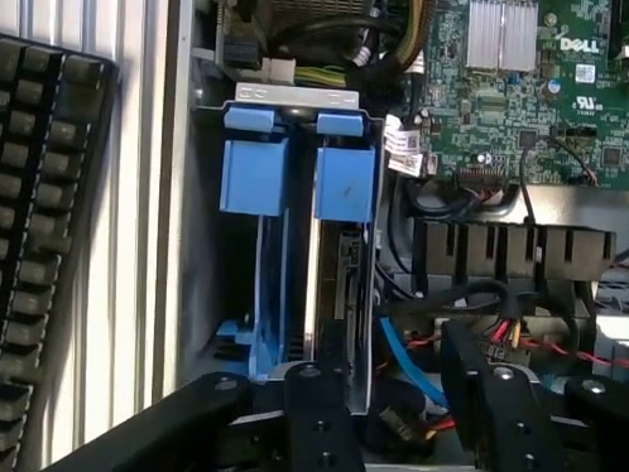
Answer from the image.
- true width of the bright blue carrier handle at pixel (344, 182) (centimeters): 2.1
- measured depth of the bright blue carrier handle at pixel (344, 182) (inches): 7.2
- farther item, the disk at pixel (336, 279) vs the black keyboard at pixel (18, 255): black keyboard
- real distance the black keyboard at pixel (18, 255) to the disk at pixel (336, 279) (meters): 0.229
